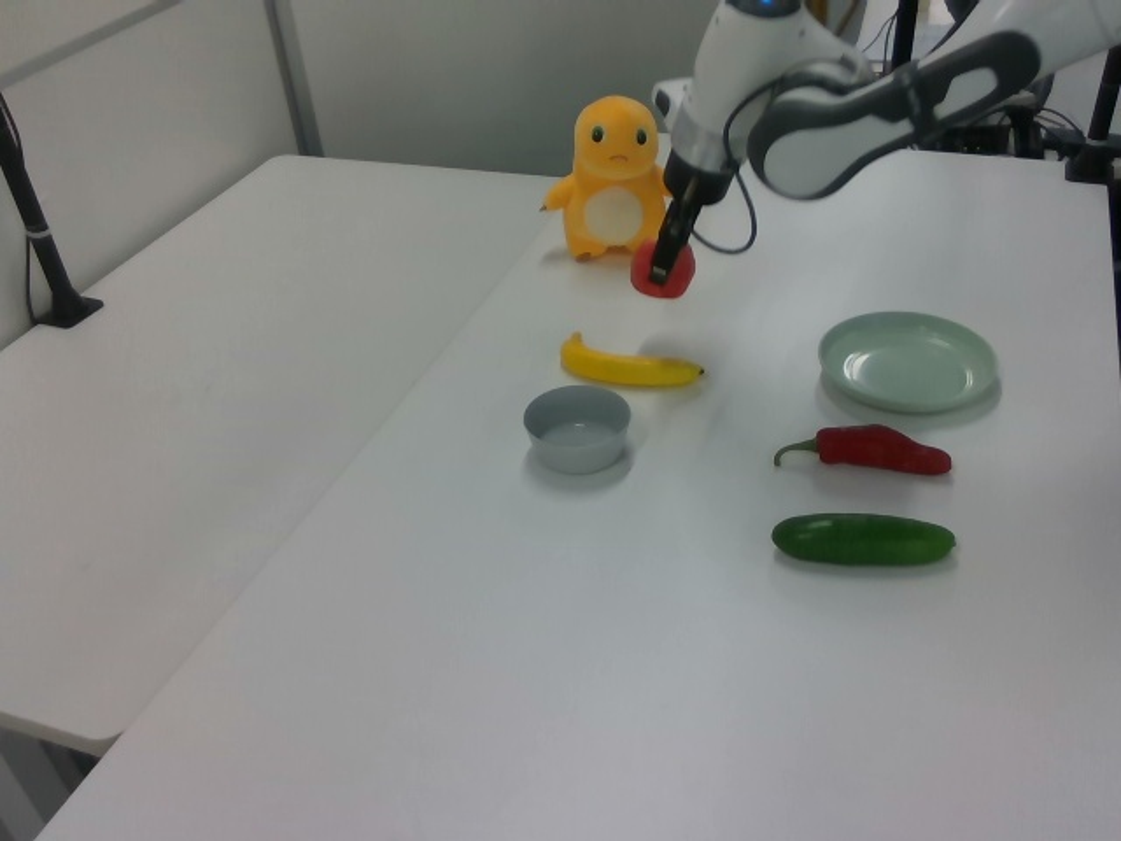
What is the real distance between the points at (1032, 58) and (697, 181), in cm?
35.6
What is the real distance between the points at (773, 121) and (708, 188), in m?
0.175
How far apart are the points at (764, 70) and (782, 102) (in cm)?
5.4
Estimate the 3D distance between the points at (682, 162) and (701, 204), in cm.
5.3
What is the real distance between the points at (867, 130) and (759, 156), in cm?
10.1
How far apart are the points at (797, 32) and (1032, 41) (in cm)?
21.3
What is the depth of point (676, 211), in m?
1.179
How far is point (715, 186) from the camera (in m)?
1.149
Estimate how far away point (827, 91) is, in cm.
98.6
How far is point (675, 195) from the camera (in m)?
1.167
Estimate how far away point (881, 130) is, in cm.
94.6
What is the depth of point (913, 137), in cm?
94.7
